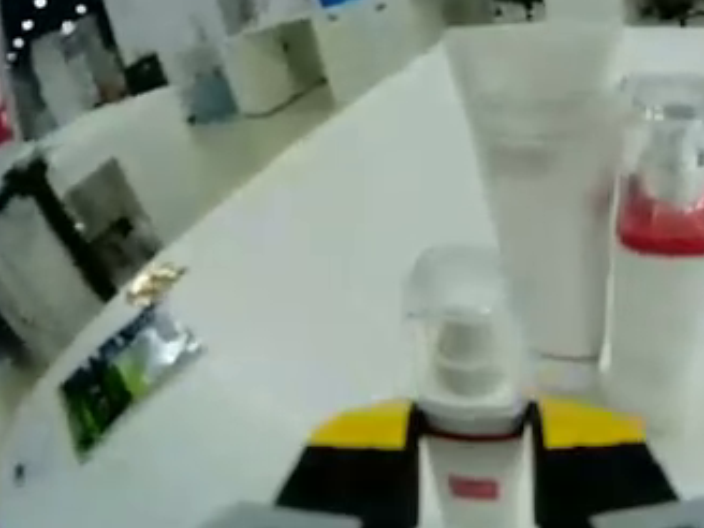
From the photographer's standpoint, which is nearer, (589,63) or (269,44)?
(589,63)

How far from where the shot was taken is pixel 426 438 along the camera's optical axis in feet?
0.359

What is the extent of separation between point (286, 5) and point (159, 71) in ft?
5.115

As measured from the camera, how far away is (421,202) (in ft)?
1.324

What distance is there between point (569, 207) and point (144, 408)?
1.085 feet

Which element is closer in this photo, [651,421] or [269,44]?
[651,421]

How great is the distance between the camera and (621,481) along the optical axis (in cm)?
6.8

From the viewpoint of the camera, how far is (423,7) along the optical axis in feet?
7.638

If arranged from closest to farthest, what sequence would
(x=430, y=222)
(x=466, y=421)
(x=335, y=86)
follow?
1. (x=466, y=421)
2. (x=430, y=222)
3. (x=335, y=86)

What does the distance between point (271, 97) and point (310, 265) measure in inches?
137.81

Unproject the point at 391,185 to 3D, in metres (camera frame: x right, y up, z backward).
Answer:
(0.040, 0.079, -0.451)

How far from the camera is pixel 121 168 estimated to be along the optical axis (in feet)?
5.598

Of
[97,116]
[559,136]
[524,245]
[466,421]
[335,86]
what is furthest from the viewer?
[335,86]

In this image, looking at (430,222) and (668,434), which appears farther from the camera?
(430,222)

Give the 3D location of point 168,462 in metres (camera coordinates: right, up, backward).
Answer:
(-0.133, -0.136, -0.270)

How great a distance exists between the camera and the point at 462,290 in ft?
0.285

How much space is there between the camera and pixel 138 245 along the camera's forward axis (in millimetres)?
2000

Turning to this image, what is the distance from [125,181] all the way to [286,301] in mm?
1700

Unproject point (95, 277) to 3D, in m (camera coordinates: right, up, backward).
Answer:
(-0.451, -0.039, -0.690)

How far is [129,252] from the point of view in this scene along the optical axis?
2014 millimetres

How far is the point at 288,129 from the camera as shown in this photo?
10.129 ft

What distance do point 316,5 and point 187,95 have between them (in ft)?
5.925

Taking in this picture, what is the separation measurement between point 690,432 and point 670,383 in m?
0.046
